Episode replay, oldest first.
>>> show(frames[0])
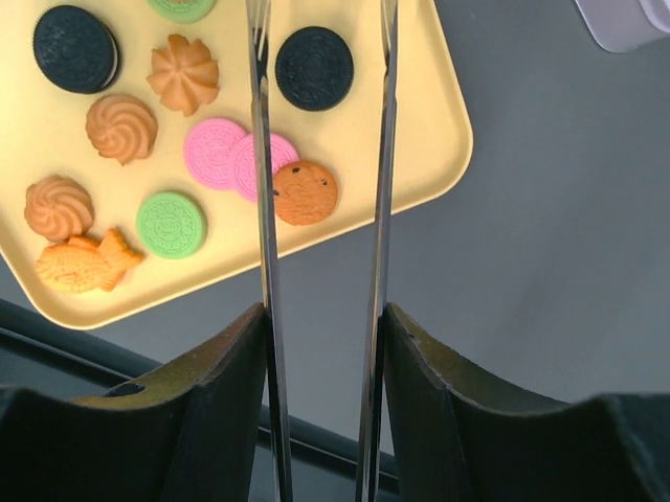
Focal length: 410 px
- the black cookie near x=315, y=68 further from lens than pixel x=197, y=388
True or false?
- true
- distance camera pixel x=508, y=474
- approximately 0.052 m
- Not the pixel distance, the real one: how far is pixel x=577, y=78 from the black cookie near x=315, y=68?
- approximately 0.161 m
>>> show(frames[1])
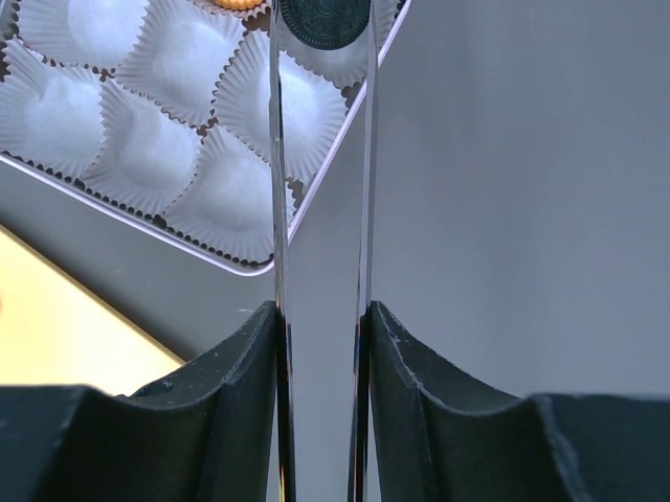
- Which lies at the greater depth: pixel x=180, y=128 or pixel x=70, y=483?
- pixel x=180, y=128
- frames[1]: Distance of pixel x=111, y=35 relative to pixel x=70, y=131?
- approximately 0.059 m
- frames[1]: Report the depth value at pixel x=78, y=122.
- approximately 0.235 m
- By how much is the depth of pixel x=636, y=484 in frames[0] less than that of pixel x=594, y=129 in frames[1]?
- 0.238 m
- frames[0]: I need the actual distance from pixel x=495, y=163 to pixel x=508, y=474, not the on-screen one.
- approximately 0.241 m
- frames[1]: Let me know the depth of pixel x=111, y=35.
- approximately 0.230 m
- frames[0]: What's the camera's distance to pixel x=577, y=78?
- approximately 0.249 m
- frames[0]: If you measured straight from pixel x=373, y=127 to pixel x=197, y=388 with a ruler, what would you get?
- approximately 0.214 m
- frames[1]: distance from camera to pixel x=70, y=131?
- approximately 0.235 m
